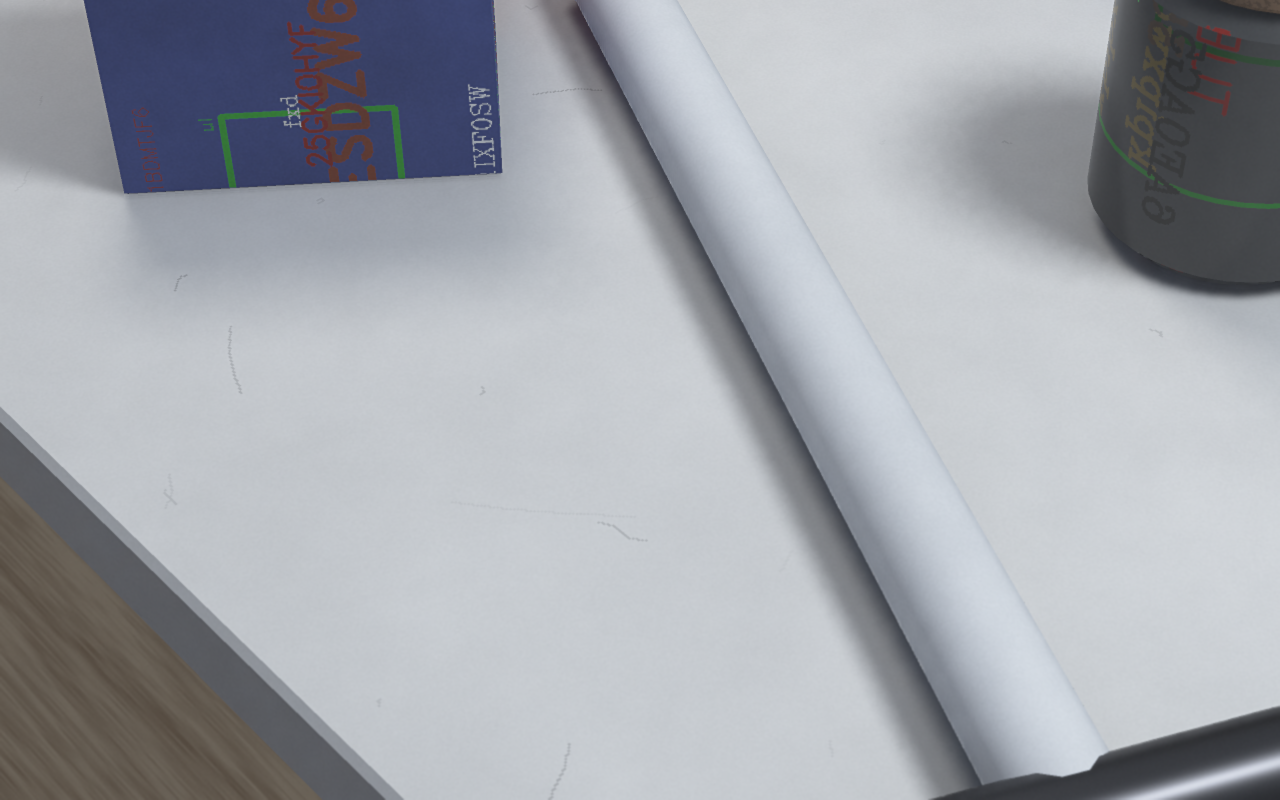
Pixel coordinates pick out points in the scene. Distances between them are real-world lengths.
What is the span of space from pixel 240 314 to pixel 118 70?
70 millimetres

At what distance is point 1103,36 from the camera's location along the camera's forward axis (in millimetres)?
657

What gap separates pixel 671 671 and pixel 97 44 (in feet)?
0.724

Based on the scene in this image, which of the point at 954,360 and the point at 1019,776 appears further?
the point at 954,360

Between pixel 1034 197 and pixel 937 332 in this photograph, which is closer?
pixel 937 332

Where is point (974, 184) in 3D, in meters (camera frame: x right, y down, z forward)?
(0.088, -0.057, 0.609)

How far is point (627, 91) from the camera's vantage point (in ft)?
2.027

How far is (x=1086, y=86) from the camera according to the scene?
640mm

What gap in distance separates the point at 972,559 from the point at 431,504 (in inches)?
4.96

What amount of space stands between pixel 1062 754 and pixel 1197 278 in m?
0.177

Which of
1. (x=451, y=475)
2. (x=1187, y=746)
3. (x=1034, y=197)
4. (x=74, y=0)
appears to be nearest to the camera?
(x=1187, y=746)

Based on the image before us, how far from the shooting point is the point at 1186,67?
1.762 ft

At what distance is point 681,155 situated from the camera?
0.587m

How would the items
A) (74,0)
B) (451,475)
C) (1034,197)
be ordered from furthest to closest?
1. (74,0)
2. (1034,197)
3. (451,475)

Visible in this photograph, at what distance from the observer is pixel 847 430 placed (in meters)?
0.510

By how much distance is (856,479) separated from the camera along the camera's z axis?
50.2 centimetres

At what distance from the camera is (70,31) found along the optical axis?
26.20 inches

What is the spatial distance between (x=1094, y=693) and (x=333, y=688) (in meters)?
0.160

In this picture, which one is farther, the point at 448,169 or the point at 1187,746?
the point at 448,169

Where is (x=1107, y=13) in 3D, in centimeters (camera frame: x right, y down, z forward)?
(13.4, -11.1, 66.6)

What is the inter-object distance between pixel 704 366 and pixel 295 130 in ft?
0.419

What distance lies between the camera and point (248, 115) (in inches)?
23.45

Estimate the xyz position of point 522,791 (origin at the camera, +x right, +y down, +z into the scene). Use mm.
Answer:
(-24, 79, 469)
